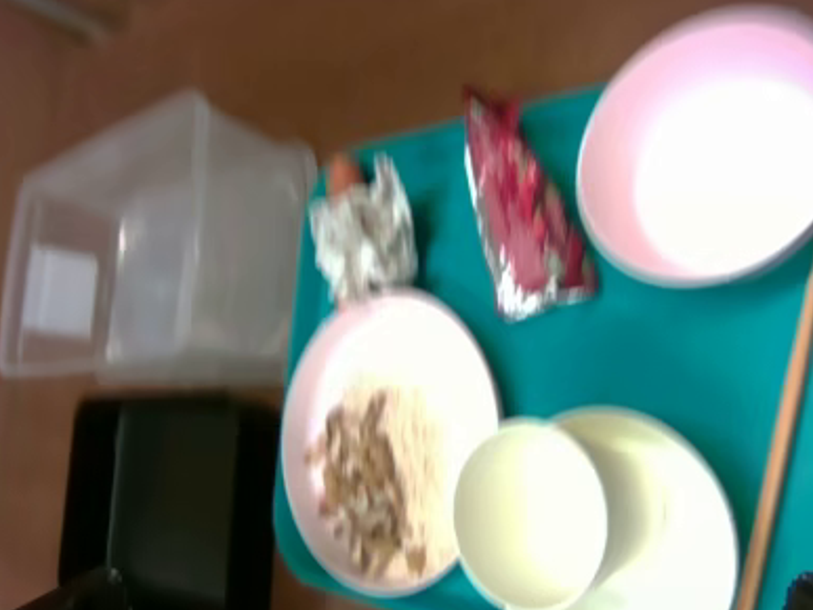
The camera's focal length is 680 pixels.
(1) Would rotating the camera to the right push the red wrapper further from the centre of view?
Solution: No
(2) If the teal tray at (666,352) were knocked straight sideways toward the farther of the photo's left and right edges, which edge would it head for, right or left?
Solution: Left
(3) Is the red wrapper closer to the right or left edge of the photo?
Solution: Right
